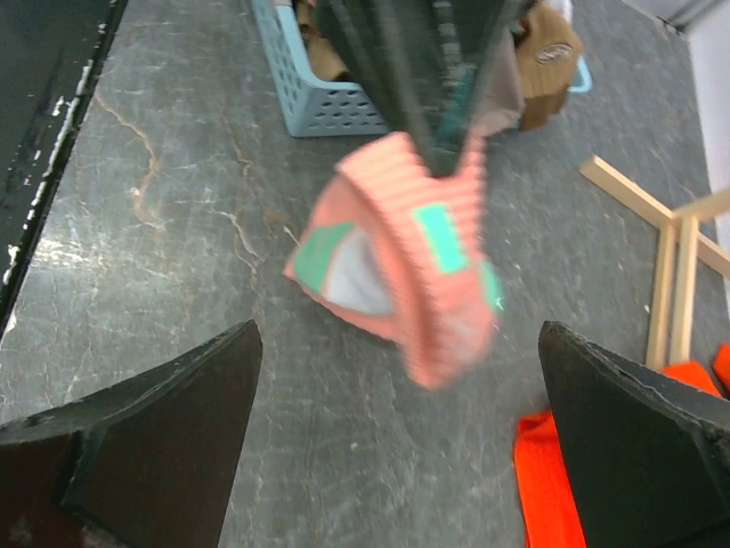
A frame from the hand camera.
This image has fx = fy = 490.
Find the depth of the spot at pixel (265, 80). -> about 416 mm
Find the depth of the spot at pixel (703, 238). -> about 559 mm
Find the depth of the spot at pixel (479, 306). -> about 158 mm
Find the depth of the spot at pixel (155, 348). -> about 328 mm
Find the depth of the spot at pixel (511, 45). -> about 355 mm
